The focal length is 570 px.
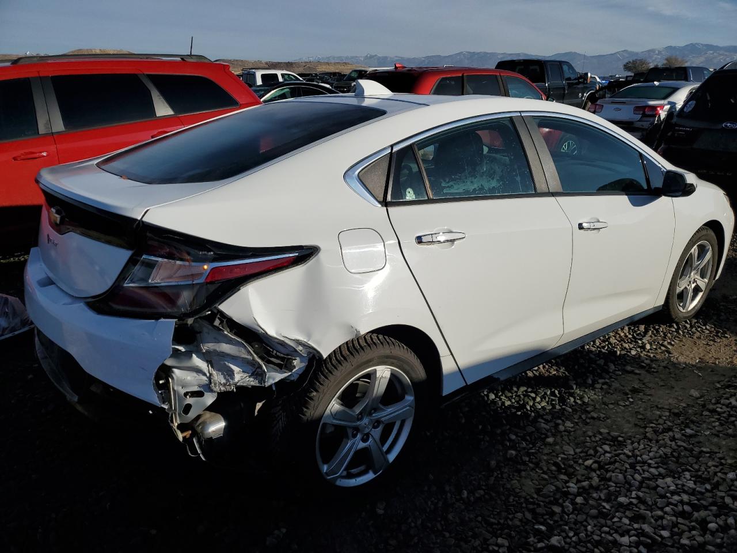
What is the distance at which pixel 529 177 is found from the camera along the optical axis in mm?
2887

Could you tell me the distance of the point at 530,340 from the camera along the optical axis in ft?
9.52

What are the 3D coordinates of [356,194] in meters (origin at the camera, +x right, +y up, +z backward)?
(-0.05, 0.32, -2.27)

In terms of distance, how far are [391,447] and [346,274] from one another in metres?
0.91

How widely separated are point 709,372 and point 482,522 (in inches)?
82.8

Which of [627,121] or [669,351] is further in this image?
[627,121]

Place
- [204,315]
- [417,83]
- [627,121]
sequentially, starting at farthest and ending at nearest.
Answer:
1. [627,121]
2. [417,83]
3. [204,315]

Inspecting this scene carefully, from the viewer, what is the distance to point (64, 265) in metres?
2.22

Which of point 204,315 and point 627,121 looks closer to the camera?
point 204,315

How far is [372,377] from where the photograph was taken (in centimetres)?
233

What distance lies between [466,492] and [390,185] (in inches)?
54.9

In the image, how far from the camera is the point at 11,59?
511cm

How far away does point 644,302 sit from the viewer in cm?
365

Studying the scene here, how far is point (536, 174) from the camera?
2.90 m

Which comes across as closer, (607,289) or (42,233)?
(42,233)

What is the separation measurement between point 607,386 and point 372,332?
1899 millimetres

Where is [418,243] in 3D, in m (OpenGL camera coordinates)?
(0.20, 0.13, -2.32)

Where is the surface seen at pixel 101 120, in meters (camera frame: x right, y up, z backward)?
(-2.39, 1.40, -5.13)

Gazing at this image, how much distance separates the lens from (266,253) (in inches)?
77.7

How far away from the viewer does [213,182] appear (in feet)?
7.11

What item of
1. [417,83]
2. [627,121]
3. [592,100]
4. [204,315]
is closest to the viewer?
[204,315]

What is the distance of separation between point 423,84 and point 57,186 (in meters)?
6.06

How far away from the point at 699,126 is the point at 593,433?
5135mm
